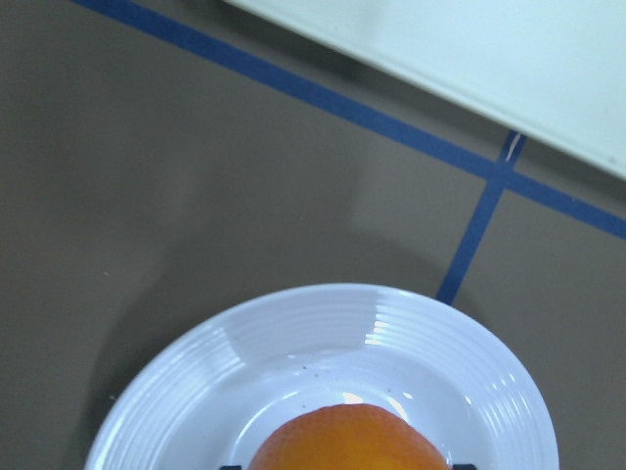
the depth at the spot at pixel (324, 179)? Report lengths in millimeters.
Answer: 215 millimeters
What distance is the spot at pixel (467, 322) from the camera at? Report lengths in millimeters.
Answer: 196 millimeters
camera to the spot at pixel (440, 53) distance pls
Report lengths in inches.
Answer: 8.3 inches
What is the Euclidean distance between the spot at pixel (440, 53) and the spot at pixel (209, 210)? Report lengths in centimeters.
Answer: 12.9 centimeters
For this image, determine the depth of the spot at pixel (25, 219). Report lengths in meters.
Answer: 0.201 meters
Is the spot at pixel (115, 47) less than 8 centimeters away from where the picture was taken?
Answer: No
